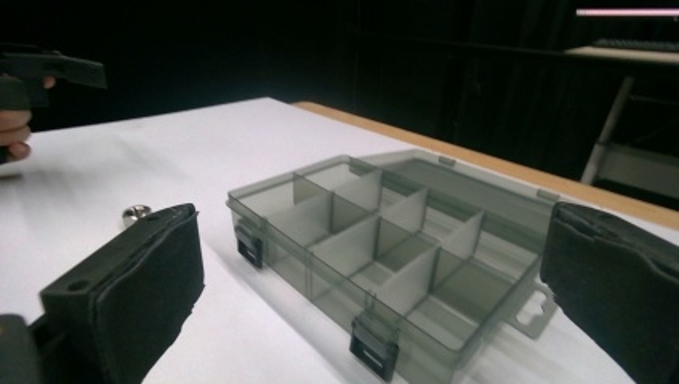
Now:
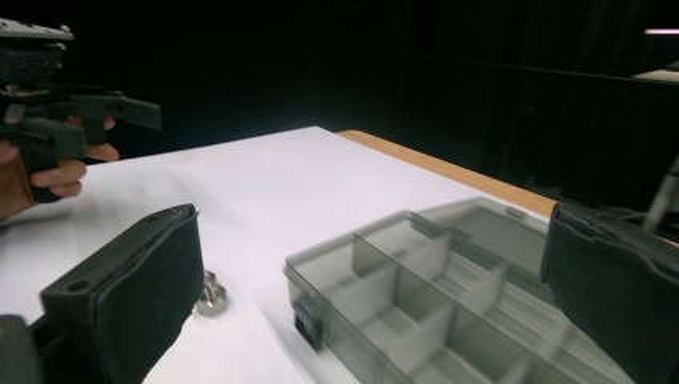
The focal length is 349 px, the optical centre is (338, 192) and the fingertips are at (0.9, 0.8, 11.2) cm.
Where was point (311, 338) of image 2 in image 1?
[252, 258]
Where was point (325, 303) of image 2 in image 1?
[262, 221]
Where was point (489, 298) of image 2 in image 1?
[413, 222]
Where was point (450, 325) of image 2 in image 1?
[375, 239]
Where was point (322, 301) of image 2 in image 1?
[259, 220]
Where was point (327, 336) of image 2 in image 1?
[267, 256]
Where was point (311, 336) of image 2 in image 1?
[252, 256]
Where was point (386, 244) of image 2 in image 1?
[325, 182]
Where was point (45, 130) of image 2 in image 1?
out of view
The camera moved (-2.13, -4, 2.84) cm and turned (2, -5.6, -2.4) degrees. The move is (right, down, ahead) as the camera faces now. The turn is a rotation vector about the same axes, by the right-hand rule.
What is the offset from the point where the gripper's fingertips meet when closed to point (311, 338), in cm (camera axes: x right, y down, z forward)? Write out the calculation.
Same point in image 1: (252, 258)
Lens distortion: small
Without the rotation = (252, 258) rotated by (-2, 5.6, 2.4) degrees = (284, 266)
Disparity in y = 266 - 338 = -72 px
Pixels from centre = 266 - 192 = 74 px
Depth = (focal length * move down - pixels from centre * move ahead) / disparity = (349 * (-4) - 74 * 2.84) / (-72) = (-1396 - 210.16) / (-72) = -1606.16 / (-72) = 22.3 cm
Right of the camera = (x - centre x) * depth / focal length = (311 - 338) * 22.3 / 349 = -1.7 cm
Down from the camera = (y - centre y) * depth / focal length = (338 - 192) * 22.3 / 349 = 9.3 cm
From the fingertips = (right, down, depth) - fingertips = (-1.7, 9.3, 22.3) - (0.9, 0.8, 11.2) = (-2.6, 8.5, 11.1) cm
If I closed now, would that point be between the fingertips? no
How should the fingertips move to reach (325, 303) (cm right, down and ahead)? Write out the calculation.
Same point in image 1: (262, 221)
Lens distortion: small
Without the rotation = (262, 221) rotated by (-2, 5.6, 2.4) degrees = (296, 230)
Disparity in y = 230 - 303 = -73 px
Pixels from centre = 230 - 192 = 38 px
Depth = (focal length * move down - pixels from centre * move ahead) / disparity = (349 * (-4) - 38 * 2.84) / (-73) = (-1396 - 107.92) / (-73) = -1503.92 / (-73) = 20.6 cm
Right of the camera = (x - centre x) * depth / focal length = (325 - 338) * 20.6 / 349 = -0.8 cm
Down from the camera = (y - centre y) * depth / focal length = (303 - 192) * 20.6 / 349 = 6.6 cm
From the fingertips = (right, down, depth) - fingertips = (-0.8, 6.6, 20.6) - (0.9, 0.8, 11.2) = (-1.7, 5.8, 9.4) cm
If I closed now, would that point be between the fingertips? no
